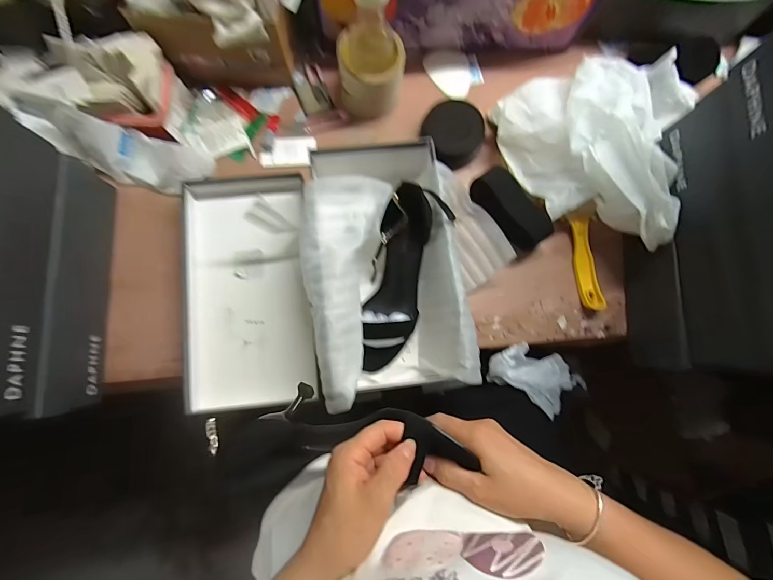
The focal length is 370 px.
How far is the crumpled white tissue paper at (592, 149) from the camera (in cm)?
49.1
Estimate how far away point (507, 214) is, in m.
0.49
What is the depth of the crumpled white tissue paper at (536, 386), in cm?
52.6
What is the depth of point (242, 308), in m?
0.48
